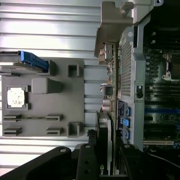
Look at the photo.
Question: Say whether the case seen at 138,56 sits closer to the lens than the gpu seen at 103,127 does. True or false?
Answer: False.

Question: Quick one: depth of the surface at 29,23? No need to be exact. Answer in a sentence.
Answer: I'd estimate 40 cm.

Question: Find the real distance, not the image one, between the gpu seen at 103,127 and the case seen at 138,56. No need to be exact. Tell me briefly.
Answer: 15 cm

Question: I need to know if the surface at 152,33 is closer than 90 cm to the camera. True or false?
Answer: True.

Question: The surface at 137,58 is how far from the camera? No need to be exact. Answer in a sentence.
Answer: The surface at 137,58 sits about 23 cm away.

Question: How far away does the surface at 20,16 sit from the point where this was shot? No need to be exact. Tell me briefly.
Answer: About 40 cm.

Question: What's the camera's distance to the surface at 131,93? No need to be exact. Answer in a sentence.
Answer: I'd estimate 25 cm.

